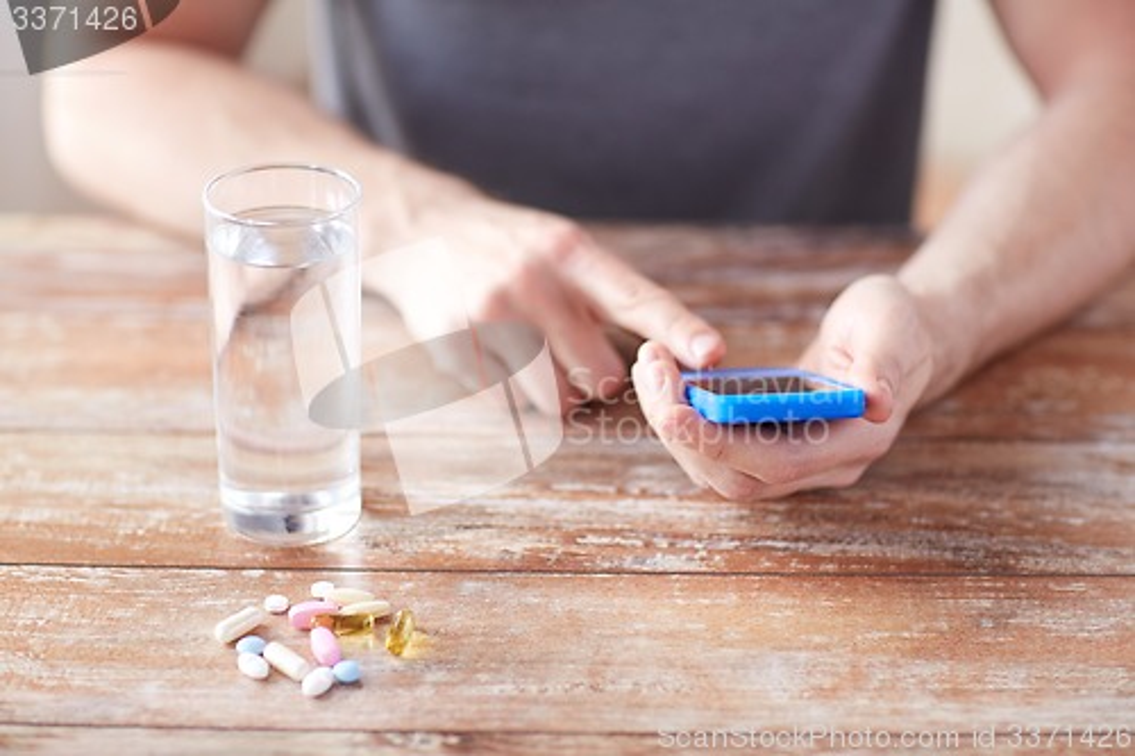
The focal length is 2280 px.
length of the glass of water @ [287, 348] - 0.145 metres.
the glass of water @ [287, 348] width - 0.054 metres.
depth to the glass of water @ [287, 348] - 0.876 metres.
